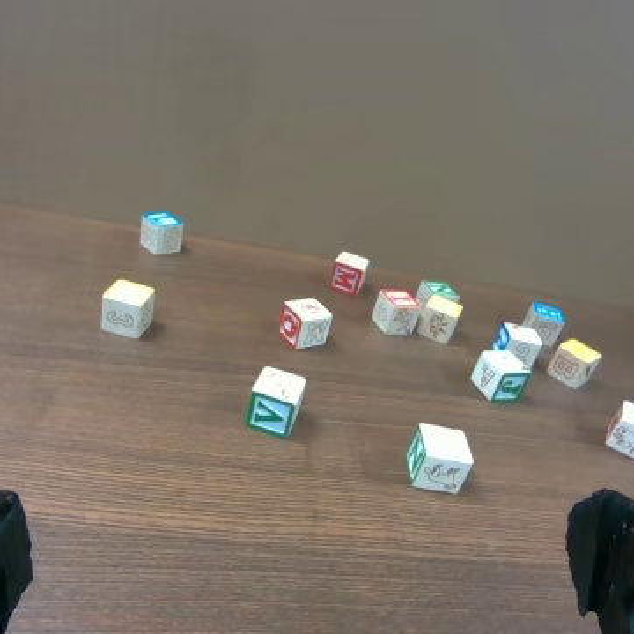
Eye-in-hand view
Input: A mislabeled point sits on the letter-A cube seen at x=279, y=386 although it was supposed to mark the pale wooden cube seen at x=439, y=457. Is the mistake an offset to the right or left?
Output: left
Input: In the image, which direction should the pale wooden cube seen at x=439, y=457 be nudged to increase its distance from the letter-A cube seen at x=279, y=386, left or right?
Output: right
